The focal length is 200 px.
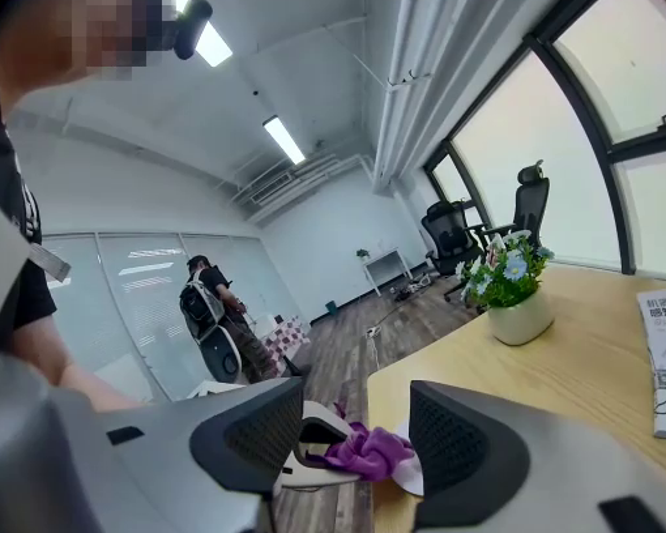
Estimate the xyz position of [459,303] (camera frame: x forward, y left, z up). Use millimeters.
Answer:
(1830, -1343, -381)

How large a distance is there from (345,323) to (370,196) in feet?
8.56

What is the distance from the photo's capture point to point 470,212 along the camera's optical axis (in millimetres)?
2338

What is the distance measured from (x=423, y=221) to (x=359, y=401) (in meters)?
2.01

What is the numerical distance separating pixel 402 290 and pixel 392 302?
0.26 m

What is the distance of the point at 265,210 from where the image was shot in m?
4.11

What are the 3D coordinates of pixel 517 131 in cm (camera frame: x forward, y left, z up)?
(106.8, -146.6, 118.9)

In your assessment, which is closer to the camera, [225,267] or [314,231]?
[225,267]

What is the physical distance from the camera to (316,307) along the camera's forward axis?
4472 mm

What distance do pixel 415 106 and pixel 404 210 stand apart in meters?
2.23

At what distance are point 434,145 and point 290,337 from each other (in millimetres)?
2914

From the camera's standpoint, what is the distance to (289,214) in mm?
4402

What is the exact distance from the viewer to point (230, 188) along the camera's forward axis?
3941mm

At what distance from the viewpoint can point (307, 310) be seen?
451.1cm

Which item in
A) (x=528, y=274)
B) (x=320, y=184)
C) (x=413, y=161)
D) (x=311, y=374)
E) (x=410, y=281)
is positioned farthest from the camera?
(x=320, y=184)

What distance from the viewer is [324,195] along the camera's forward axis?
421.5 centimetres

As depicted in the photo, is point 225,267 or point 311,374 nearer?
point 311,374

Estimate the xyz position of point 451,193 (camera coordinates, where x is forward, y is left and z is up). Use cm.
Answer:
(265.6, -177.4, 115.8)

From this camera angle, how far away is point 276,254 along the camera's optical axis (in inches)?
178.06

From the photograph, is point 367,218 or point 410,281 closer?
point 410,281

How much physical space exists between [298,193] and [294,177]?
37.1 centimetres

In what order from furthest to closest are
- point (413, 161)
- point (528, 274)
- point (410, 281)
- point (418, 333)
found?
point (410, 281), point (413, 161), point (418, 333), point (528, 274)

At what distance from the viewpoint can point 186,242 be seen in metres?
2.34
